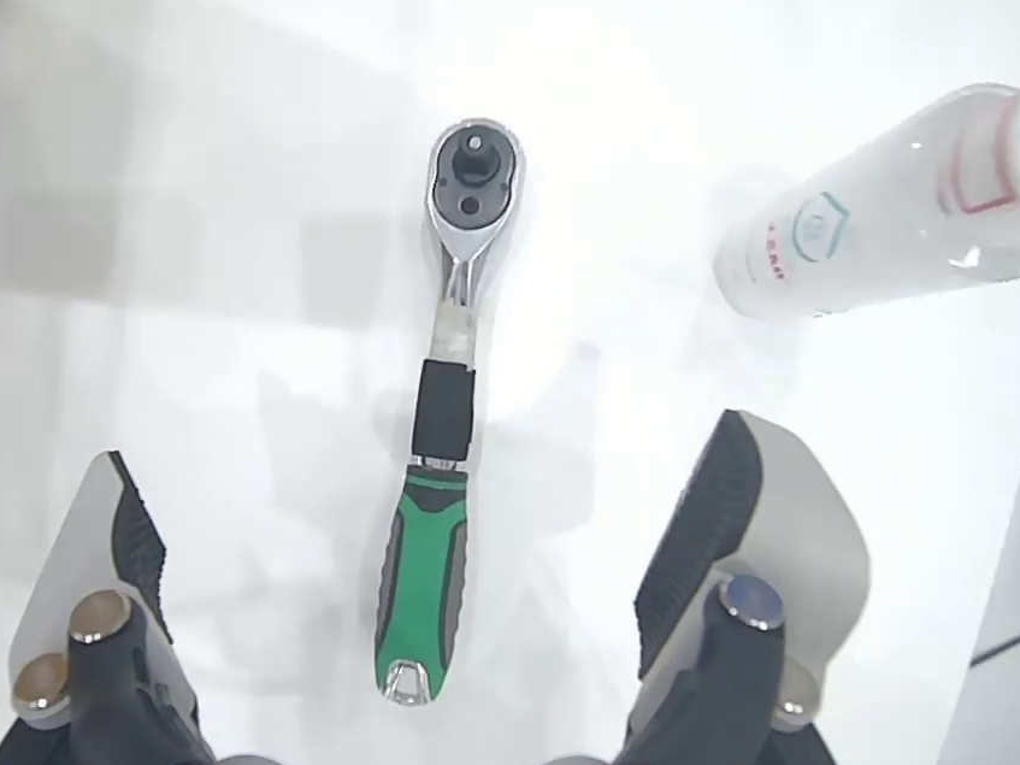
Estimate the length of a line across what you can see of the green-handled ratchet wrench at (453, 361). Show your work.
Real size ≈ 20.1 cm
Edges: (413, 705), (482, 120)
Size in pixels = √((482 - 413)² + (705 - 120)²) = 589 px
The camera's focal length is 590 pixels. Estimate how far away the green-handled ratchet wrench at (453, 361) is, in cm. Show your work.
Distance = focal length × real size / size in pixels = 590 × 20.1 / 589 = 20.1 cm
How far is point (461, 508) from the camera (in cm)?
20.3
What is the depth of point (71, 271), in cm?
22.5
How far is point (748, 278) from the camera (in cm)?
18.6
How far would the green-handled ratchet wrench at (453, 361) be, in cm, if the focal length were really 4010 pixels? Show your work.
Distance = focal length × real size / size in pixels = 4010 × 20.1 / 589 = 136.8 cm
